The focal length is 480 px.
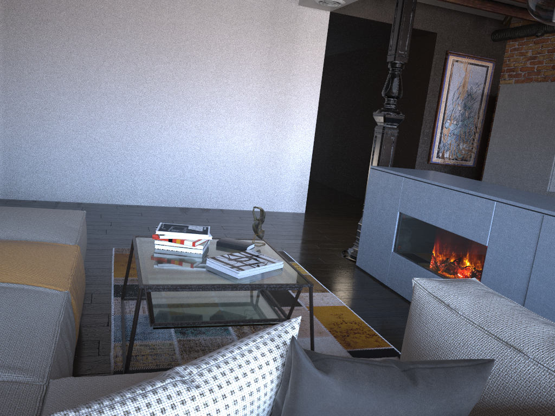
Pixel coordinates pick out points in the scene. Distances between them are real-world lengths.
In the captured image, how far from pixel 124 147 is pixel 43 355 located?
409 cm

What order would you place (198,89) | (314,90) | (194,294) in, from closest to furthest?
(194,294) < (198,89) < (314,90)

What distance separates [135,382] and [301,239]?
3.45 meters

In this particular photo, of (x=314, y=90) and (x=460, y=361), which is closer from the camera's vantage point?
(x=460, y=361)

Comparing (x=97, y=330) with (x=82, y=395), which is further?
(x=97, y=330)

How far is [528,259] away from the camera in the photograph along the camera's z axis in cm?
235

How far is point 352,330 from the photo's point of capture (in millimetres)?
2696

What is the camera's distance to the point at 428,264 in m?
3.10

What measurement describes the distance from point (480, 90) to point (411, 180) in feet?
12.8

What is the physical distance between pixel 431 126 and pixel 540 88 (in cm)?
150

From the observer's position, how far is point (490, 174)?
5696 mm

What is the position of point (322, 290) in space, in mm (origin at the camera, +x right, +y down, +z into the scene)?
(309, 543, 3281)

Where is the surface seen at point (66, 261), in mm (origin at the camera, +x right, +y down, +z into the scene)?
(-972, 234, 2213)

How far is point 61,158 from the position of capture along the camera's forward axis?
16.6ft

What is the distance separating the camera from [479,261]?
2.68 meters

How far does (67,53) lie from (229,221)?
2360mm

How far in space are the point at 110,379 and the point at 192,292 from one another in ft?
3.79

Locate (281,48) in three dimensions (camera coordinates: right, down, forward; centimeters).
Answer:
(4, -187, 553)

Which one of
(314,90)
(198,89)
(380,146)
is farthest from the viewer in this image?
(314,90)

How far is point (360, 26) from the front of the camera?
6.28 metres

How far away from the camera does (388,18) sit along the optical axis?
19.2ft

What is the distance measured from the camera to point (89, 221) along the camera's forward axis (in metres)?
4.44

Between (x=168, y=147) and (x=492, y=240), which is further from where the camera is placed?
(x=168, y=147)
